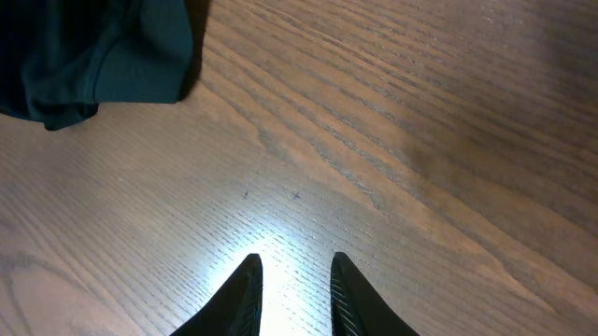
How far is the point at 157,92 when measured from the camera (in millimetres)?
235

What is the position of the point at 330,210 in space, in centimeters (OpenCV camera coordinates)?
(2.3, 3.0, 20.6)

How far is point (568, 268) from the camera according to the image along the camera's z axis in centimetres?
16.9

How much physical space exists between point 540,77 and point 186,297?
0.280 m

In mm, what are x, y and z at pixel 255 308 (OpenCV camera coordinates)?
(-11, 38, 81)

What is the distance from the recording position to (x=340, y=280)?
0.076m

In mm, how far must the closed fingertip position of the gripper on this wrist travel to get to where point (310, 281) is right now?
121

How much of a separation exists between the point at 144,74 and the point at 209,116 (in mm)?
62

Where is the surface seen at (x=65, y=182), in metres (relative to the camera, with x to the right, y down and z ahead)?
(-0.206, 0.014, 0.269)

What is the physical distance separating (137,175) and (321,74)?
16.9cm

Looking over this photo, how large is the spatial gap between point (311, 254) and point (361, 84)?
120 millimetres

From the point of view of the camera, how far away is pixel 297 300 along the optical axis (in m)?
0.208

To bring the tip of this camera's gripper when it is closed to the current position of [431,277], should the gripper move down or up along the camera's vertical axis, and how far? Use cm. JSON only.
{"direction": "down", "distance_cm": 3.4}

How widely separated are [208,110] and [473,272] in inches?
8.32

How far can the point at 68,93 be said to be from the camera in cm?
25.5

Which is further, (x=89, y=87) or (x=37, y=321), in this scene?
(x=37, y=321)

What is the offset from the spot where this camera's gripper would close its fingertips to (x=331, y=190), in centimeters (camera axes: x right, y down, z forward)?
(2.4, -1.8, 11.2)

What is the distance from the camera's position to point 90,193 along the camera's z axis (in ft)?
0.857

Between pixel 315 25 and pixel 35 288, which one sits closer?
pixel 315 25

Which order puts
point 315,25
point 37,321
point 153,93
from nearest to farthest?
point 315,25
point 153,93
point 37,321

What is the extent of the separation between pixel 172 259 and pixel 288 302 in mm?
97

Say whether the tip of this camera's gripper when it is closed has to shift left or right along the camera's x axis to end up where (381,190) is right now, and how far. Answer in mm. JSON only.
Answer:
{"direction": "right", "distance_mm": 56}

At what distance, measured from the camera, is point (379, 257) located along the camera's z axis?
19.6 centimetres

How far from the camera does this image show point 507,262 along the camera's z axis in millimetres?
177

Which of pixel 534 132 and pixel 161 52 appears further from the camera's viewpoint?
pixel 161 52

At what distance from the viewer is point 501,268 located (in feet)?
0.583

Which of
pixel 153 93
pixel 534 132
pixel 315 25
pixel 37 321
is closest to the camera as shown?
pixel 534 132
